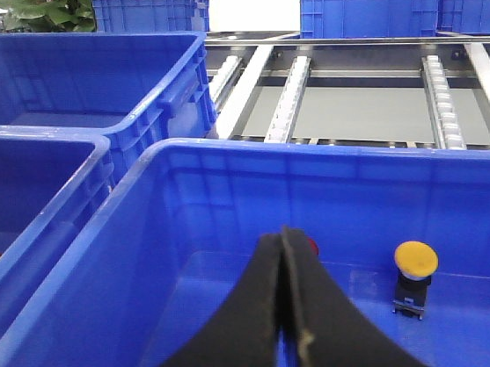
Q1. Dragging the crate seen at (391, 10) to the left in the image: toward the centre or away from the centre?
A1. toward the centre

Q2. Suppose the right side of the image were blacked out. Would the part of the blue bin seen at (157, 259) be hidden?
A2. no

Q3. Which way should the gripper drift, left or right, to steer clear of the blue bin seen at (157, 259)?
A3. right

